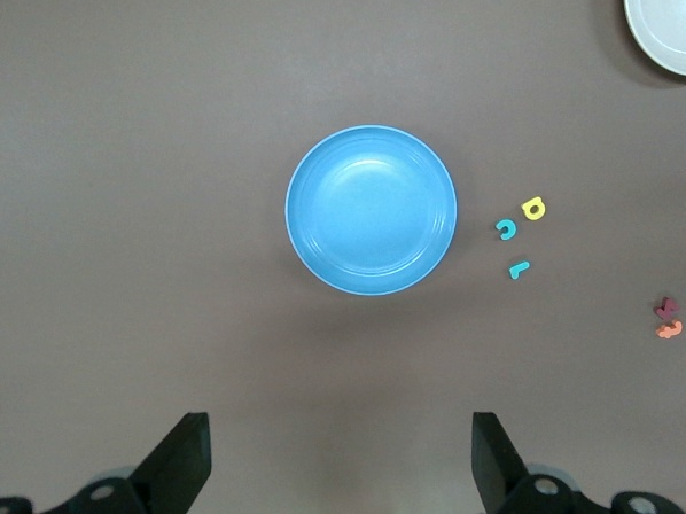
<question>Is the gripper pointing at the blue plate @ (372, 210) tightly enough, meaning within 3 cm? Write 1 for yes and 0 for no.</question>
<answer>0</answer>
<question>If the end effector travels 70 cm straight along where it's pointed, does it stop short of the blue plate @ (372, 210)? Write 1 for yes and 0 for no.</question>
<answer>0</answer>
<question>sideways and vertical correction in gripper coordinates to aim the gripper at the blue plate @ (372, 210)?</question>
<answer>right: 1.1 cm / up: 8.1 cm</answer>
